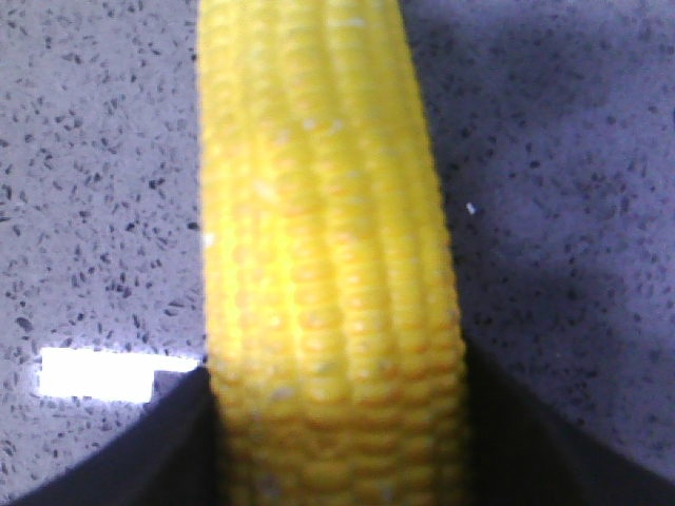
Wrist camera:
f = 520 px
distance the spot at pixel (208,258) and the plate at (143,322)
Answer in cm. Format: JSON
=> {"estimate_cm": null}
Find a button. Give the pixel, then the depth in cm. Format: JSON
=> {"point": null, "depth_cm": null}
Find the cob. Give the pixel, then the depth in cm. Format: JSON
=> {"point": [328, 286], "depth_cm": 7.9}
